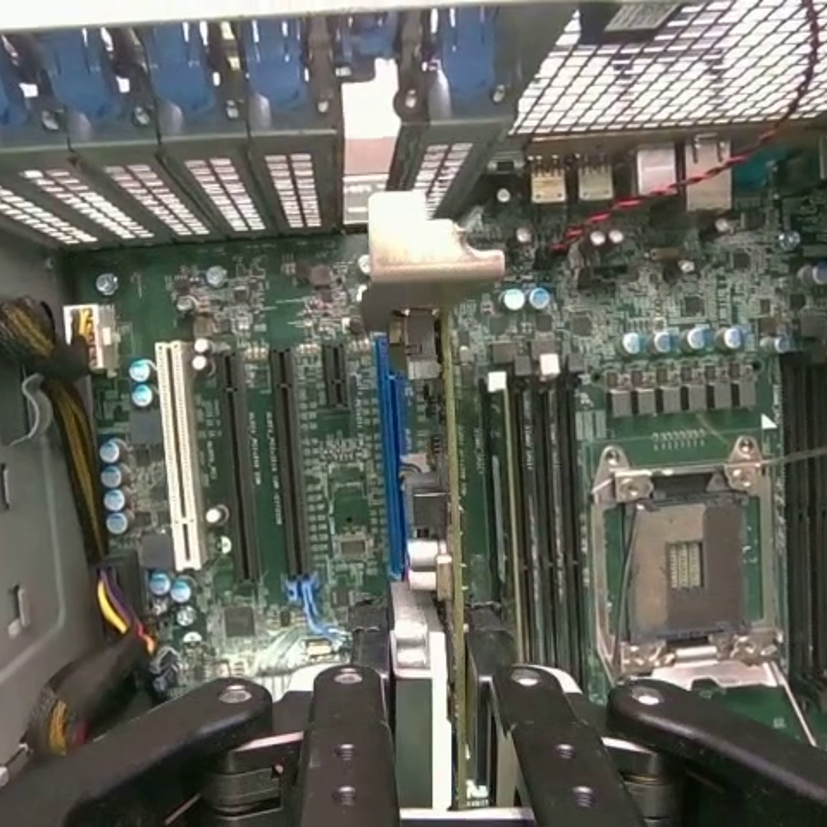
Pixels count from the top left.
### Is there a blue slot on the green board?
Yes, there is.

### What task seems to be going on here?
Installing or removing an expansion card

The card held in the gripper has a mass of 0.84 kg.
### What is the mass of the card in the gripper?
The card has a mass of 0.84 kg.

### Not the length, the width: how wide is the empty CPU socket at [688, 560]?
Width-wise, the empty CPU socket at [688, 560] comes in at 46 mm.

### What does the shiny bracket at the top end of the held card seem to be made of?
The bracket seems to be made of metal.

